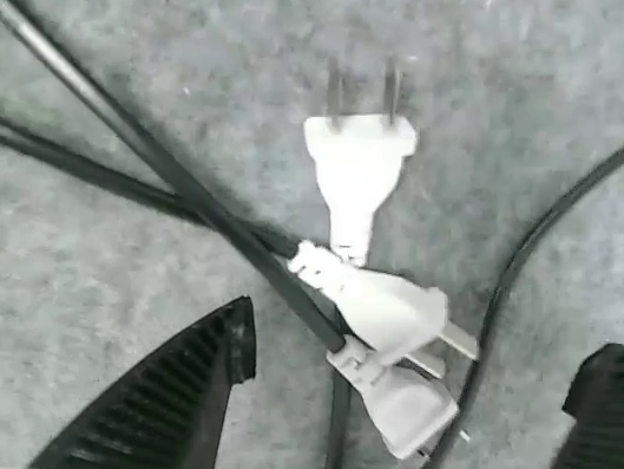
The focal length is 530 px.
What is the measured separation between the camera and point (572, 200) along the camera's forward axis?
5.31 inches

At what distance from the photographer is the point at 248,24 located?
10.9 centimetres

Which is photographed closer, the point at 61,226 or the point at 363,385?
the point at 61,226

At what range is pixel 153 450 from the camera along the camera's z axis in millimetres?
84

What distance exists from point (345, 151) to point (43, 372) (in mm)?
96

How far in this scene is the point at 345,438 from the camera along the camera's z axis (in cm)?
15.6

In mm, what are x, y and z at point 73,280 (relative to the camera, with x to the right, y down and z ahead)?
(-58, 11, 128)

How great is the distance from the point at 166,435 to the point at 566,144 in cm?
10.9

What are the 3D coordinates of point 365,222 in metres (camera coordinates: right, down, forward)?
(0.013, -0.003, 0.131)

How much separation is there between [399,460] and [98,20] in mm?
145

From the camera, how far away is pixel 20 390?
139mm

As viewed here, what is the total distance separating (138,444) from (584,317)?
123mm

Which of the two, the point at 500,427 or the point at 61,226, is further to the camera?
the point at 500,427

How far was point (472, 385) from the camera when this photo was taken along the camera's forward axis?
0.155m

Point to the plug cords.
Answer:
(146, 148)

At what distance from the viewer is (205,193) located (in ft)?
0.392

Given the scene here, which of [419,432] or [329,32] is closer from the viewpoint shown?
[329,32]

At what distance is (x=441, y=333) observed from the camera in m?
0.144
